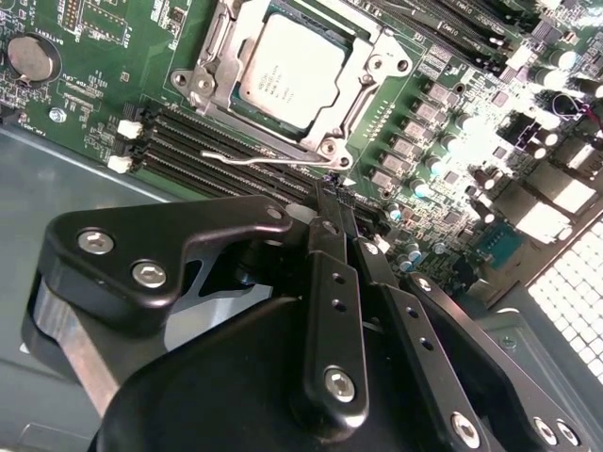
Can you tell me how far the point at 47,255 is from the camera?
6.8 centimetres

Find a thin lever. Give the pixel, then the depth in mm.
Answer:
[255,159], 202 mm

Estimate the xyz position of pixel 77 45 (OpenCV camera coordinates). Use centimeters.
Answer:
(-10.7, -8.6, 17.8)

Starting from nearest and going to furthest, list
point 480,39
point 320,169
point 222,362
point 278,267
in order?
point 222,362, point 278,267, point 480,39, point 320,169

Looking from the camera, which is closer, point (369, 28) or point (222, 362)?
point (222, 362)

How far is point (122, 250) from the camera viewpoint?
0.07 metres

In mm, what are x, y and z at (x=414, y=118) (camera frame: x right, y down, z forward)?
(59, -55, 192)

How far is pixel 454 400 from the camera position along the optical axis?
0.229 feet

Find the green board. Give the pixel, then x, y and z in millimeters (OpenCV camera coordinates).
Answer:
[113,86], at (-94, -70, 187)

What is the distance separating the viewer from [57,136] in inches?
7.87

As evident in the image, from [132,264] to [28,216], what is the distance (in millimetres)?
199

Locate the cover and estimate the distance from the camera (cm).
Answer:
[372, 61], 17.5 cm

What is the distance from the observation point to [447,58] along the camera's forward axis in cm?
17.9

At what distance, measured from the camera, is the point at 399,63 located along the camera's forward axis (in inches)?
7.11

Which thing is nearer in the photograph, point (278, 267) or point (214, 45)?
point (278, 267)

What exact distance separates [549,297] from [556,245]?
0.03m

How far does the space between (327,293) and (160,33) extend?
0.16m

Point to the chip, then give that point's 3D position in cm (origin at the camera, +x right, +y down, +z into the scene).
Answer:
(287,71), at (-0.6, -7.2, 17.5)

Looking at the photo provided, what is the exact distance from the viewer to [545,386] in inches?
6.31

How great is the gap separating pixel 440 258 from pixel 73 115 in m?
0.23

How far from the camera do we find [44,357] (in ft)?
0.26
